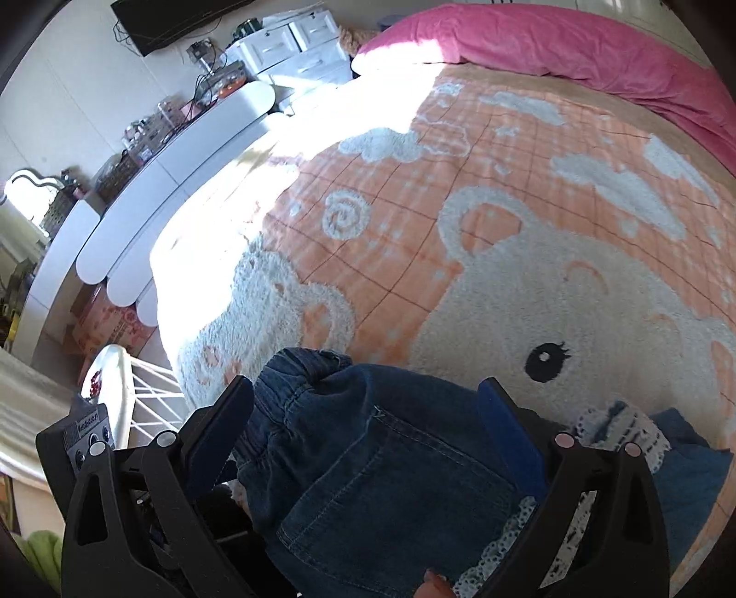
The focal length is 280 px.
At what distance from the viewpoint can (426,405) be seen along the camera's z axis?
5.44 inches

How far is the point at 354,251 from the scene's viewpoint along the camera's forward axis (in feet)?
0.868

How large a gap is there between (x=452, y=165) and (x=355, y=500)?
1.041ft

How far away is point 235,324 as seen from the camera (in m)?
0.268

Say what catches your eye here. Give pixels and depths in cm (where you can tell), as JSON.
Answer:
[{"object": "white rack", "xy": [124, 396]}, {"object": "pants", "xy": [368, 460], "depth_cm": 12.5}, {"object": "pink quilt", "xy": [575, 51]}]

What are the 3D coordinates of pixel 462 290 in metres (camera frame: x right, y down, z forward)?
(0.074, -0.010, 0.207)

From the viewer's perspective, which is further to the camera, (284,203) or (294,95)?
(294,95)

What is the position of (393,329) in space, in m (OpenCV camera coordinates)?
(0.021, 0.019, 0.210)

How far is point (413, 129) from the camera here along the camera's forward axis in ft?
1.139

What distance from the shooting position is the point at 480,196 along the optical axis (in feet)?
0.803

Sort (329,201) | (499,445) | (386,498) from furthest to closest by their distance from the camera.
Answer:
1. (329,201)
2. (386,498)
3. (499,445)

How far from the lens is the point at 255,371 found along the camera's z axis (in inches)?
9.01

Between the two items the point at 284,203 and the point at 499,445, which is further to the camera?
the point at 284,203

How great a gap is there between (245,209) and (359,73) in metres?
0.712

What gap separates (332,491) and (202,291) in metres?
0.301

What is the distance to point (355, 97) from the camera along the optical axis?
497mm

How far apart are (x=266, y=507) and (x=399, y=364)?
0.427 ft

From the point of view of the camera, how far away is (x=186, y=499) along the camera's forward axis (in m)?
0.042
